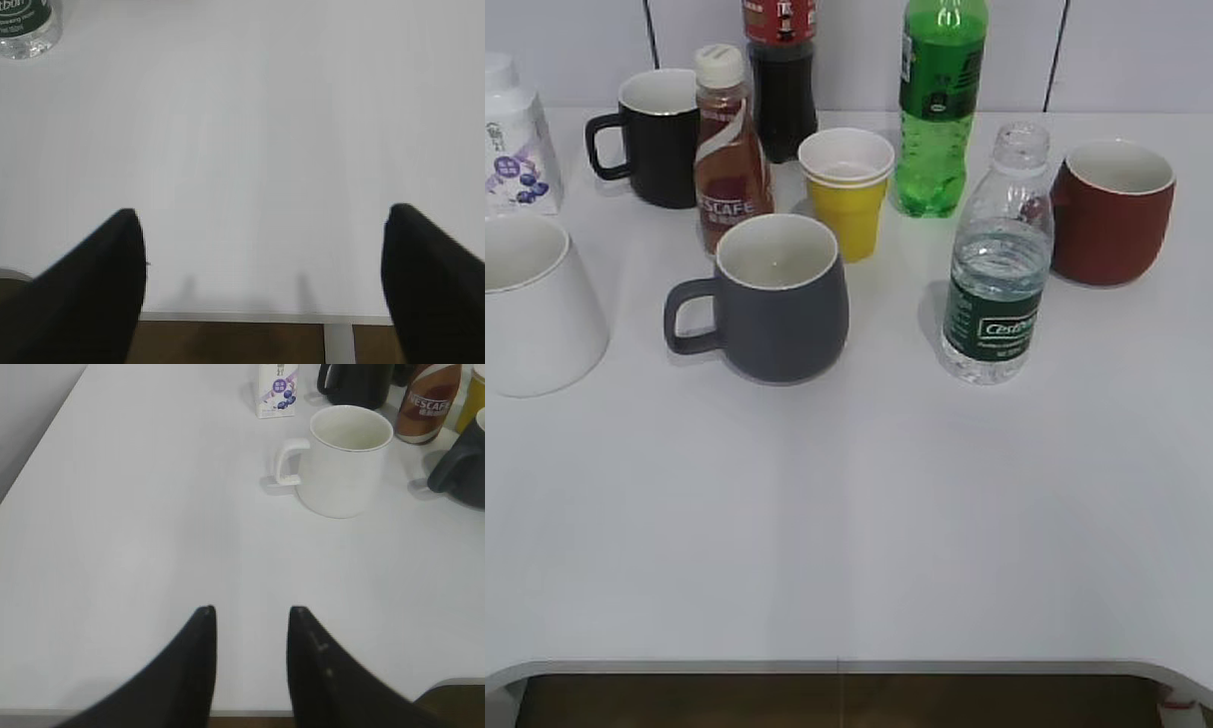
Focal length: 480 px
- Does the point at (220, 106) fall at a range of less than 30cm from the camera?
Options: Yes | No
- No
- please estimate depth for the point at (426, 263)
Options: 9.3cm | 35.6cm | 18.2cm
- 9.3cm
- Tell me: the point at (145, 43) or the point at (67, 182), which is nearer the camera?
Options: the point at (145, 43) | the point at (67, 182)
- the point at (67, 182)
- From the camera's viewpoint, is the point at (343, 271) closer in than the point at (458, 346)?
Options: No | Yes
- No
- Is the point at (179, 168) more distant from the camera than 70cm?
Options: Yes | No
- No
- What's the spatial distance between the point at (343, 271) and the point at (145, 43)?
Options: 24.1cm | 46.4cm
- 24.1cm
